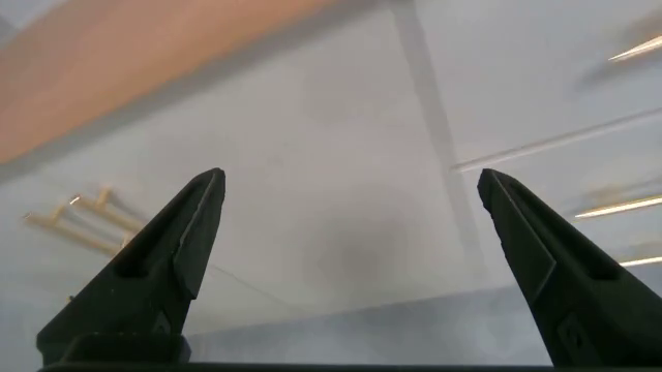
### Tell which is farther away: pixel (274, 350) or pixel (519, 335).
Pixel (274, 350).

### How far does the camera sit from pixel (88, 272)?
Approximately 49.9cm.

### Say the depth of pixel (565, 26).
Approximately 20.9cm.

